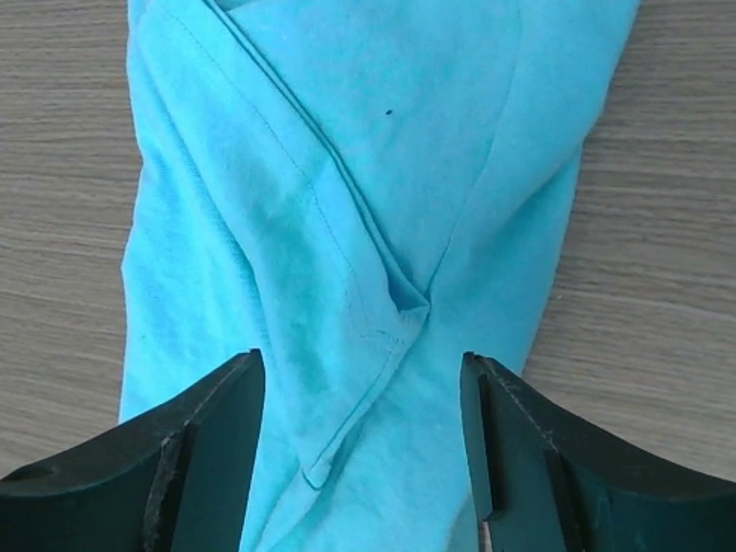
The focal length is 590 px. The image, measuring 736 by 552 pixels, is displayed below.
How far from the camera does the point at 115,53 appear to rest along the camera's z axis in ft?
0.862

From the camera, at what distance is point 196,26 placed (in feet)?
0.719

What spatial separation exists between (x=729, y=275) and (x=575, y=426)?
13.0 centimetres

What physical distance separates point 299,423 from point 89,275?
131 millimetres

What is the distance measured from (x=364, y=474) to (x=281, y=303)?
68 millimetres

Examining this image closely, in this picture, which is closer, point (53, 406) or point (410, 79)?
point (410, 79)

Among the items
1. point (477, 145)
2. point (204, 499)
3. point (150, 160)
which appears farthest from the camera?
point (150, 160)

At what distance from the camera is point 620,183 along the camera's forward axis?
7.84 inches

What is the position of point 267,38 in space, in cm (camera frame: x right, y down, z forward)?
(-3.6, -8.5, 21.3)

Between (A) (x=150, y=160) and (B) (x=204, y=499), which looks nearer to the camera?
(B) (x=204, y=499)

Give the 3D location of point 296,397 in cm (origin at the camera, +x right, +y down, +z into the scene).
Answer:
(-2.6, 4.4, 21.3)

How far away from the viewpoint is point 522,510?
9.5cm

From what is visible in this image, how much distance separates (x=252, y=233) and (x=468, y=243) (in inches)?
3.07

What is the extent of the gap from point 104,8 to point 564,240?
0.725 ft

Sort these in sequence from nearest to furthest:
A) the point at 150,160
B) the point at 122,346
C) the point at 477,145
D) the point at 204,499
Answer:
the point at 204,499, the point at 477,145, the point at 150,160, the point at 122,346

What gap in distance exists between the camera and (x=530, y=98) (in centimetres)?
18.1

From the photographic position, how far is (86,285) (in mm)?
273

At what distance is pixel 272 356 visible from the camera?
0.734 feet

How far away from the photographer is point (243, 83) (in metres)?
0.216

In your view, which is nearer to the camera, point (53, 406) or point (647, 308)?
point (647, 308)

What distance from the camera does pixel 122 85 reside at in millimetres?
262

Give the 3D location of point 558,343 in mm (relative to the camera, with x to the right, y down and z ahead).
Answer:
(67, 24, 207)

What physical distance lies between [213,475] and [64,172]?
222 mm
